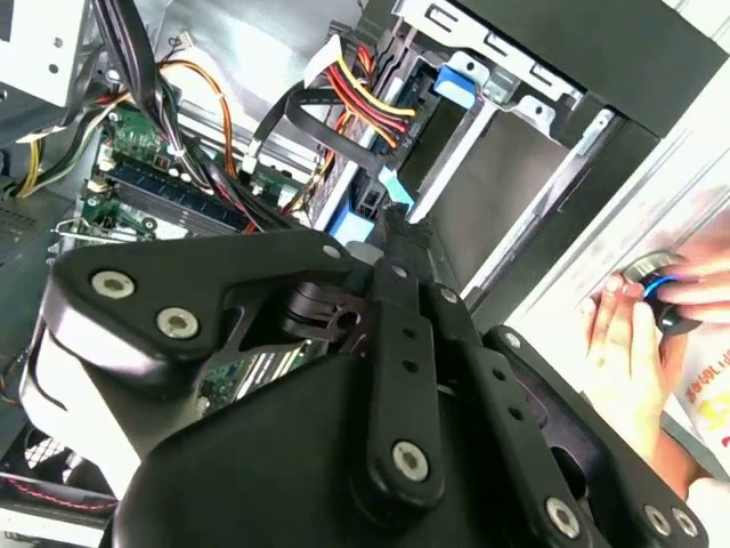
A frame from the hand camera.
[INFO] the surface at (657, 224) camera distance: 40.6cm
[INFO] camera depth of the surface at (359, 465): 6.3cm
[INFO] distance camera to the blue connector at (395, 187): 19.5cm
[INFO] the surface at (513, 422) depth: 7.9cm
